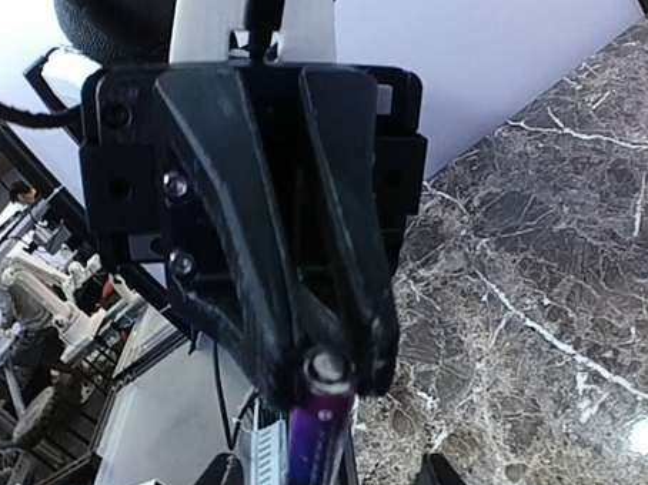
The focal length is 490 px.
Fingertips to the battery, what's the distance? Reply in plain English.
The distance separating the battery from the fingertips is 3.1 cm.
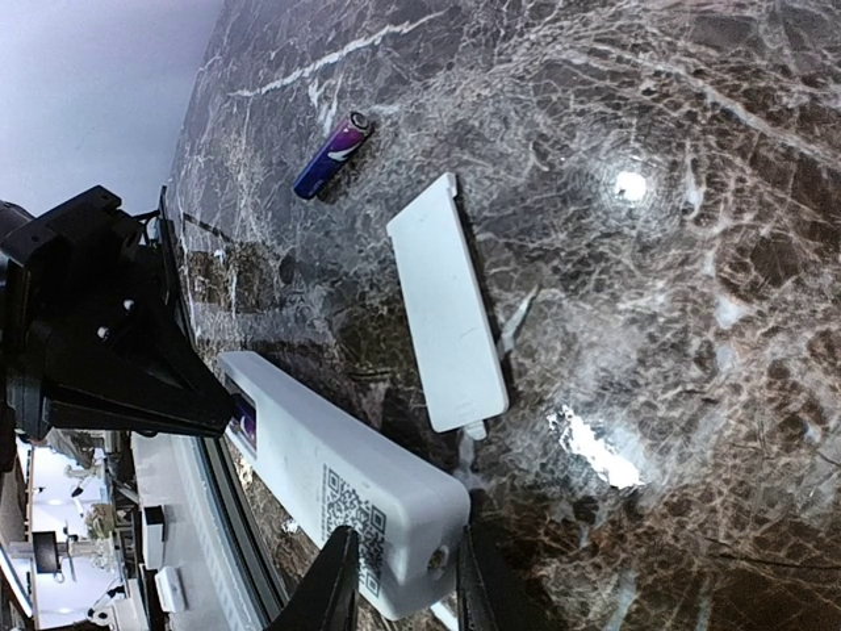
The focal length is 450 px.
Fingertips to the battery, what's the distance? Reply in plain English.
The distance separating the battery from the fingertips is 12.5 cm.
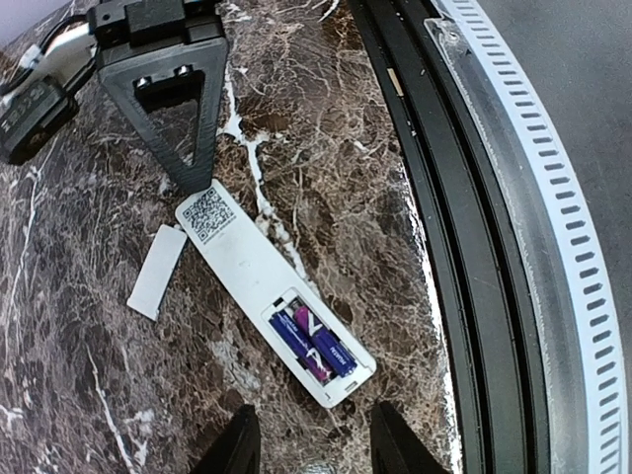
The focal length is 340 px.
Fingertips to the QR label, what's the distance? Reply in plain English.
The distance separating the QR label from the fingertips is 13.6 cm.
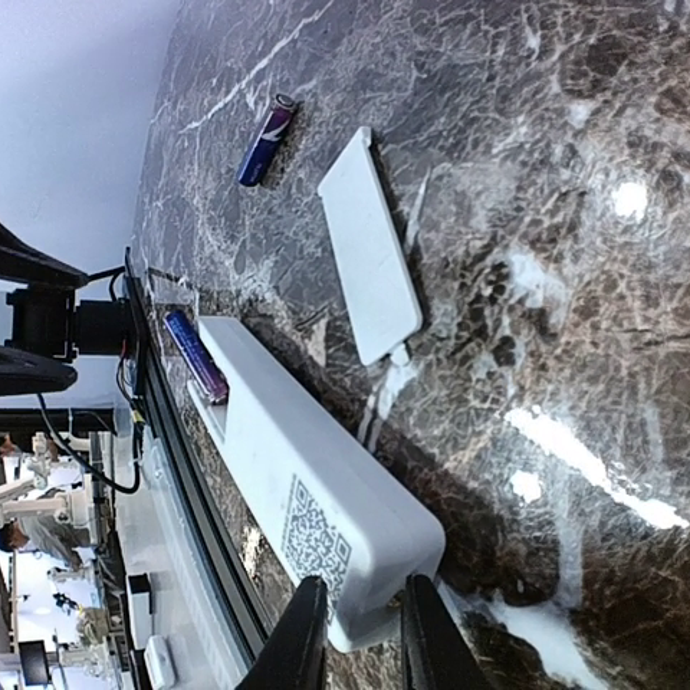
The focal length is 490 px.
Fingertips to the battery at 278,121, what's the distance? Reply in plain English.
The distance separating the battery at 278,121 from the fingertips is 15.9 cm.
